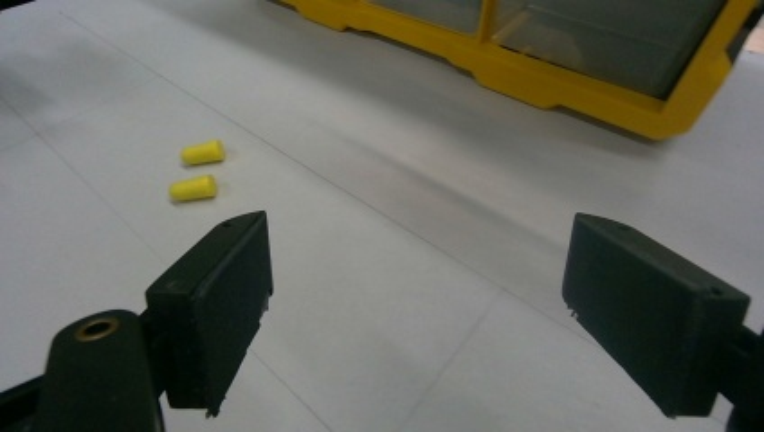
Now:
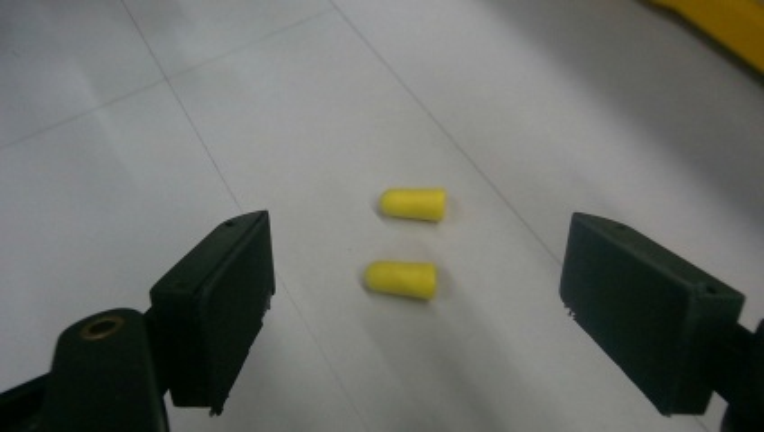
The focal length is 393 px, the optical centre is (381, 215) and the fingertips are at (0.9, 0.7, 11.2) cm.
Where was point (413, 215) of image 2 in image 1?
[202, 159]
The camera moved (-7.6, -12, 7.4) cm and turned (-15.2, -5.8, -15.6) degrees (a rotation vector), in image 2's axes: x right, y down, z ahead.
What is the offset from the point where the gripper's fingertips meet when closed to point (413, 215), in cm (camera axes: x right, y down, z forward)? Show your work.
Match in image 1: (202, 159)
Lens distortion: small
Without the rotation = (202, 159) rotated by (15.2, 5.8, 15.6) degrees = (271, 6)
Shift in y = 6 - 215 = -209 px
Pixels from centre = 6 - 215 = -209 px
Depth = (focal length * move down - pixels from centre * move ahead) / shift = (393 * (-12) - (-209) * 7.4) / (-209) = (-4716 - (-1546.6)) / (-209) = -3169.4 / (-209) = 15.2 cm
Right of the camera = (x - centre x) * depth / focal length = (413 - 381) * 15.2 / 393 = 1.2 cm
Down from the camera = (y - centre y) * depth / focal length = (215 - 215) * 15.2 / 393 = 0.0 cm
From the fingertips = (right, down, depth) - fingertips = (1.2, 0.0, 15.2) - (0.9, 0.7, 11.2) = (0.3, -0.7, 4.0) cm
If I closed now, would that point be between the fingertips? no
